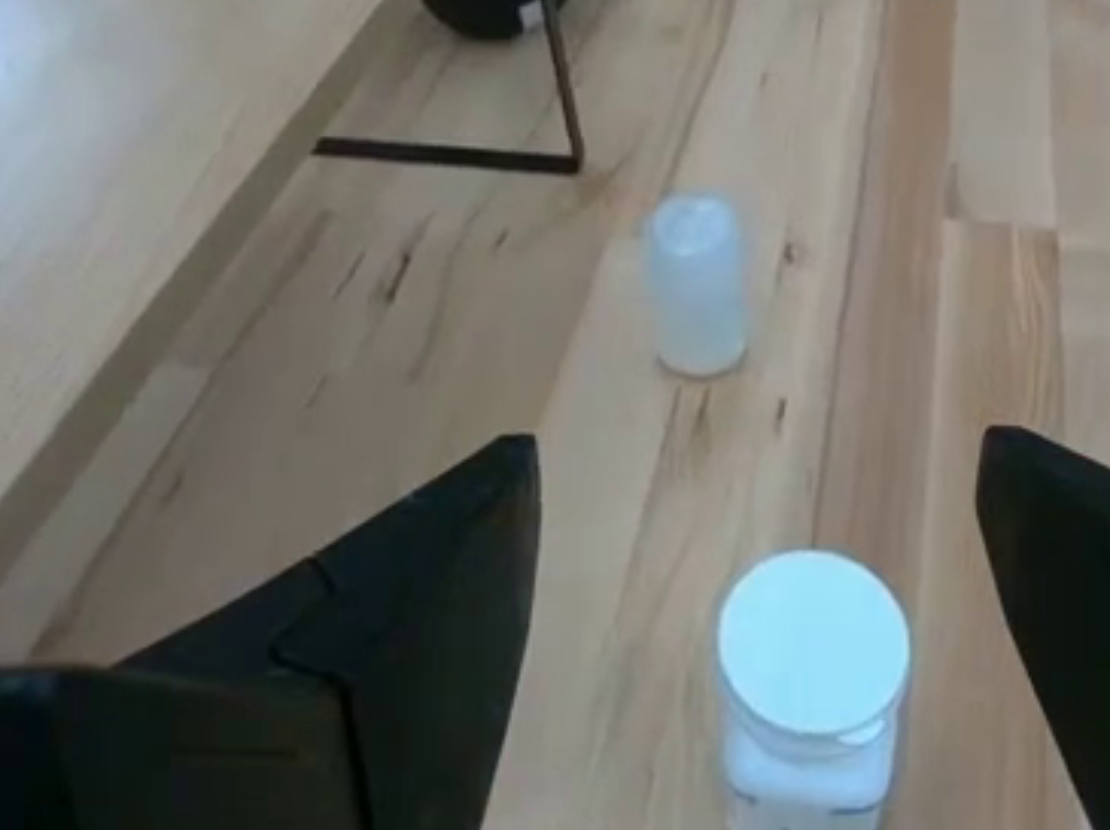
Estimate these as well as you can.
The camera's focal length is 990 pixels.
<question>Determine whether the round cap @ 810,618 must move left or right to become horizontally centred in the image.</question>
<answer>left</answer>
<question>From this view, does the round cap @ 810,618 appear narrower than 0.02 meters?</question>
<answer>no</answer>
